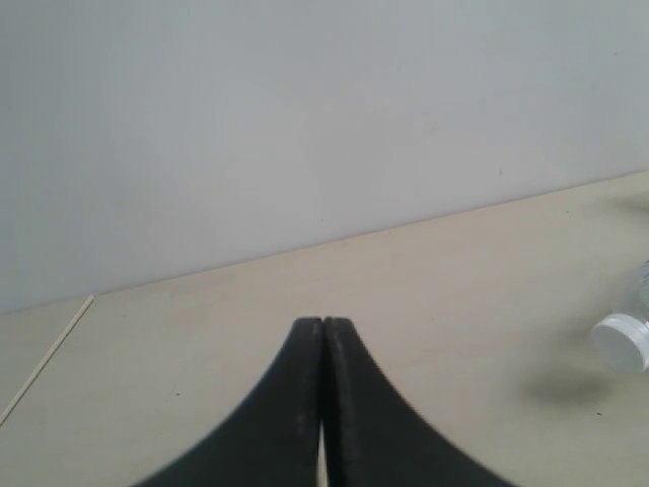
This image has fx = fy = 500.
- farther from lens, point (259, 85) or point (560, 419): Point (259, 85).
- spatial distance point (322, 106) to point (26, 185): 385 mm.
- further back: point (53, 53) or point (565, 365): Point (53, 53).
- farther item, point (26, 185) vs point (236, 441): Point (26, 185).
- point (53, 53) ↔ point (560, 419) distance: 605 mm.
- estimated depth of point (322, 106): 609 mm.
